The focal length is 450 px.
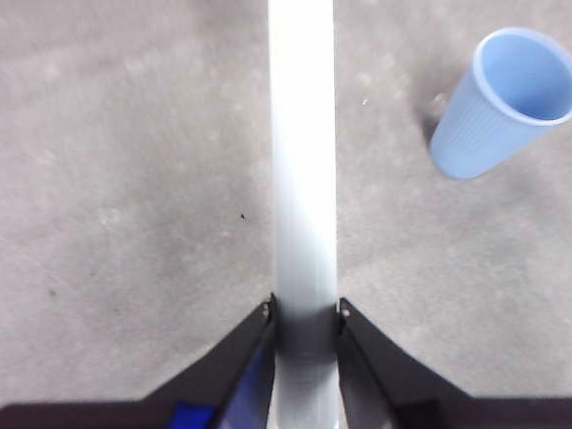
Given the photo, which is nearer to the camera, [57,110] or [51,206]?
[51,206]

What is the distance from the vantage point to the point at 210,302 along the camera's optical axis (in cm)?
33.6

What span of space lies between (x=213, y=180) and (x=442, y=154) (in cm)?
19.9

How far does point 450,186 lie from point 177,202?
0.240 metres

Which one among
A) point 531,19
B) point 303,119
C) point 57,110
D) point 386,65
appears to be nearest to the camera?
point 303,119

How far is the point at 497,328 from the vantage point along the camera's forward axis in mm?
356

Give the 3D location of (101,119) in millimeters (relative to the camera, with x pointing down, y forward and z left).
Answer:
(-80, 388, 154)

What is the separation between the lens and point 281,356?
0.120 meters

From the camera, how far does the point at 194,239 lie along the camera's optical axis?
354 millimetres

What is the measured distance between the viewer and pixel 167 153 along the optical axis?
0.381m

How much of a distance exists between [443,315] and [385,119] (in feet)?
0.616

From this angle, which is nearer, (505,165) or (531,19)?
(505,165)

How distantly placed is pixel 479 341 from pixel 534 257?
97 mm

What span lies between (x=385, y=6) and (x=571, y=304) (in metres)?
0.346

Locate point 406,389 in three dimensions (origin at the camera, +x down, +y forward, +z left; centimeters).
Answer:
(3.2, 8.0, -2.2)

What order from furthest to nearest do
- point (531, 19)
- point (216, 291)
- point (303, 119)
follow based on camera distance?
point (531, 19), point (216, 291), point (303, 119)

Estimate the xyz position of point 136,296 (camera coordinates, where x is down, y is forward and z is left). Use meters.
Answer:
(0.060, 0.332, 0.108)

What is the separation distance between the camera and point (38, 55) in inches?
15.97

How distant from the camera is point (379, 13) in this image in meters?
0.477

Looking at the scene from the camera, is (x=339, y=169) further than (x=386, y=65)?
No

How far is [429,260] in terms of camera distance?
1.222 ft

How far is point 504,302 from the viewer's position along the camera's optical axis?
1.198ft

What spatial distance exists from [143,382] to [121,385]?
0.014m
